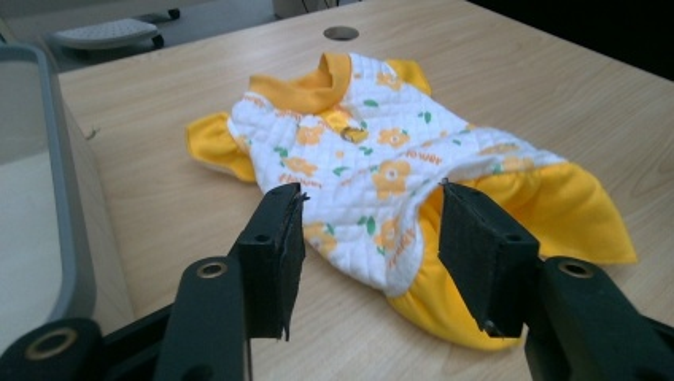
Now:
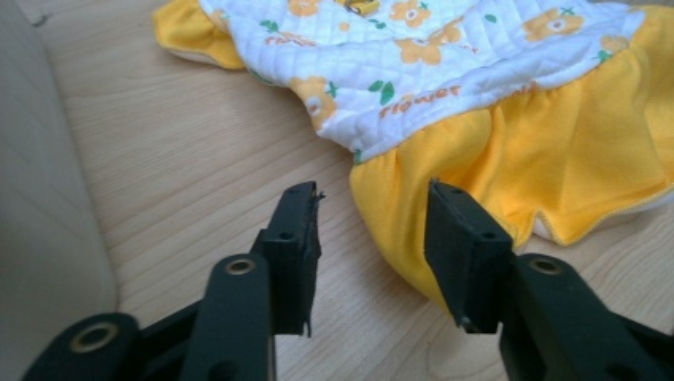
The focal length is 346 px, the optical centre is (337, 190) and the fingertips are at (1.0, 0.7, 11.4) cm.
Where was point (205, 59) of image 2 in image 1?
[227, 171]
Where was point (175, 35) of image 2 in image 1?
[204, 150]
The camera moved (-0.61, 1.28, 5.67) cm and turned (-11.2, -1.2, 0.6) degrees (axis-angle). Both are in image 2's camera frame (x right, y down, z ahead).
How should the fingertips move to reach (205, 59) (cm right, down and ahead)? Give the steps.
In image 1: (227, 171)
Lens distortion: small
Without the rotation = (227, 171) rotated by (11.2, 1.2, -0.6) degrees = (231, 103)
Parallax in y = 103 − 59 = 44 px
Pixels from centre = 103 − 190 = -87 px
Depth = (focal length × move down − pixels from centre × move ahead) / parallax = (346 × 1.28 − (-87) × 5.67) / 44 = (442.88 − (-493.29)) / 44 = 936.17 / 44 = 21.3 cm
Right of the camera ≈ -8.2 cm
Down from the camera ≈ -8.2 cm
From the fingertips = (right, down, depth) − fingertips = (-8.2, -8.2, 21.3) − (1.0, 0.7, 11.4) = (-9.2, -8.9, 9.9) cm
Between the fingers? no
